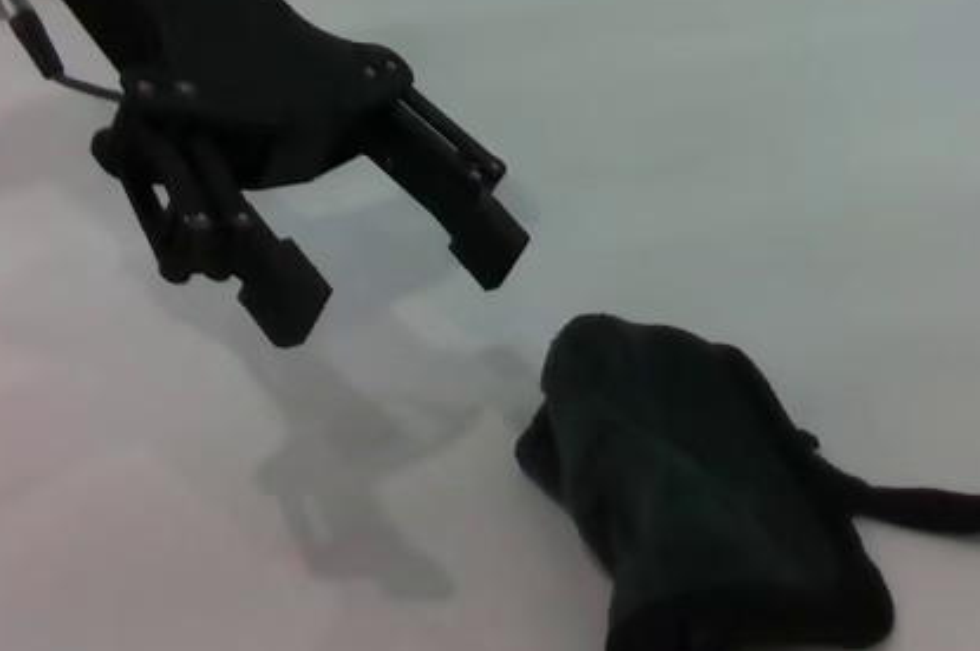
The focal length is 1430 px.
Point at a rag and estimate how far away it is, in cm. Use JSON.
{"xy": [711, 520], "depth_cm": 34.5}
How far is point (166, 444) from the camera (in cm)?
40.7
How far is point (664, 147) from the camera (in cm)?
57.7
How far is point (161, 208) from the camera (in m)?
0.354
